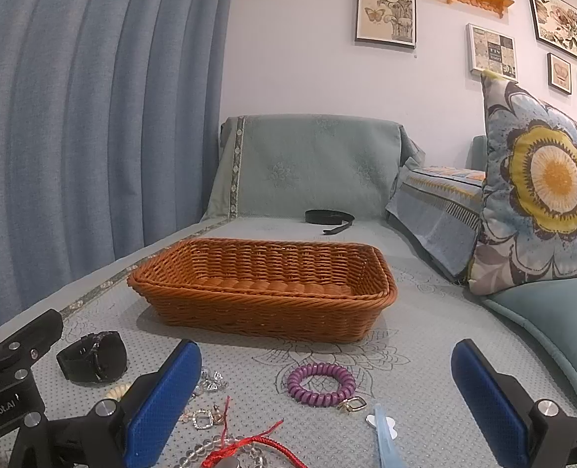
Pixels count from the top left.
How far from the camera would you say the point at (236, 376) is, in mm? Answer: 245 mm or so.
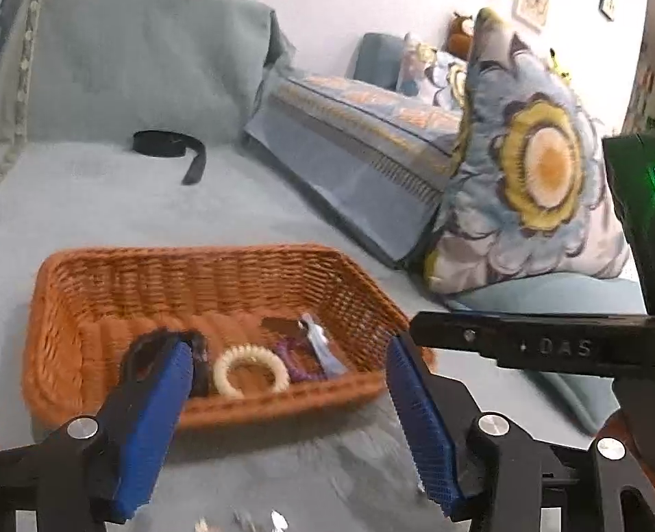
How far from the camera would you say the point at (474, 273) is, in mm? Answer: 523 mm or so.
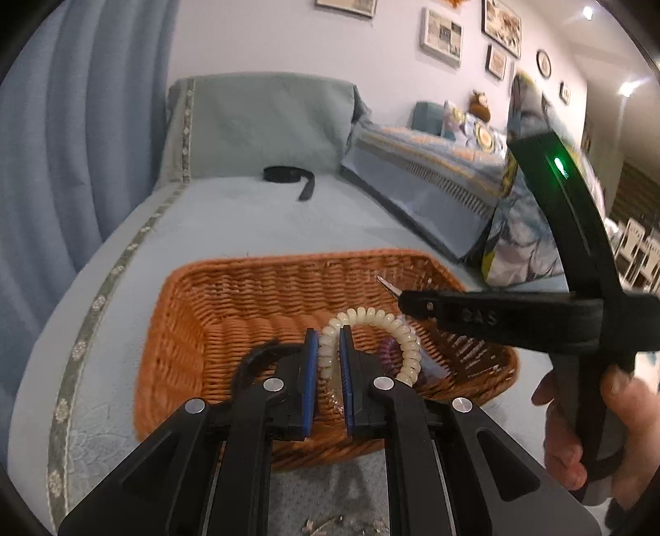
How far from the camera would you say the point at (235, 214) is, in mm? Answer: 513 mm or so.
